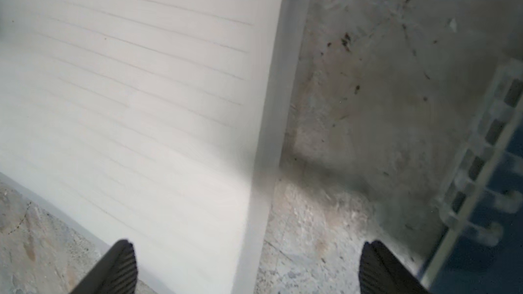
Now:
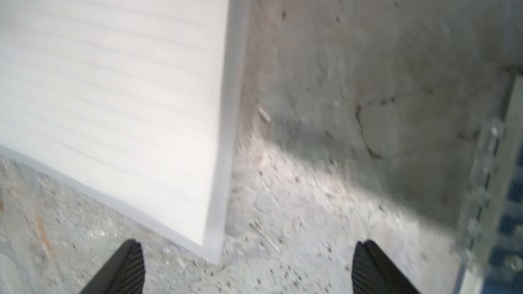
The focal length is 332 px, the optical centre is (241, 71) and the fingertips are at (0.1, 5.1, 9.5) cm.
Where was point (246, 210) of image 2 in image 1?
out of view
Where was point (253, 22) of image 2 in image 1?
[320, 93]
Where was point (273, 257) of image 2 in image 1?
out of view
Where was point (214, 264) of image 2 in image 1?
out of view
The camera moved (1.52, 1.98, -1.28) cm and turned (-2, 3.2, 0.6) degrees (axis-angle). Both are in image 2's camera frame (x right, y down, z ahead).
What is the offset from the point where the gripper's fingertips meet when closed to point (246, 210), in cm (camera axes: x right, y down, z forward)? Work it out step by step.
Match in image 1: out of view, so can't triangulate
Estimated depth ≈ 13.9 cm
Right of the camera ≈ 0.2 cm
Down from the camera ≈ 5.4 cm
Offset = (right, down, depth) - fingertips = (0.2, 5.4, 13.9) - (0.1, 5.1, 9.5) = (0.1, 0.3, 4.4) cm
If I closed now, would that point be between the fingertips? no
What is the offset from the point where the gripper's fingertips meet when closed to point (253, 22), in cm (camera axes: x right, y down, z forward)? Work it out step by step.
Match in image 1: (320, 93)
Lens distortion: small
Without the rotation = (320, 93) rotated by (2, -3.2, -0.6) degrees = (301, 80)
Disparity in y = 80 - 22 = 58 px
Pixels from centre = 80 - 71 = 9 px
Depth = (focal length * move down - pixels from centre * move ahead) / disparity = (332 * 1.98 - 9 * (-1.28)) / 58 = (657.36 - (-11.52)) / 58 = 668.88 / 58 = 11.5 cm
Right of the camera = (x - centre x) * depth / focal length = (253 - 241) * 11.5 / 332 = 0.4 cm
Down from the camera = (y - centre y) * depth / focal length = (22 - 71) * 11.5 / 332 = -1.7 cm
Offset = (right, down, depth) - fingertips = (0.4, -1.7, 11.5) - (0.1, 5.1, 9.5) = (0.3, -6.8, 2.0) cm
If I closed now, would that point be between the fingertips? no
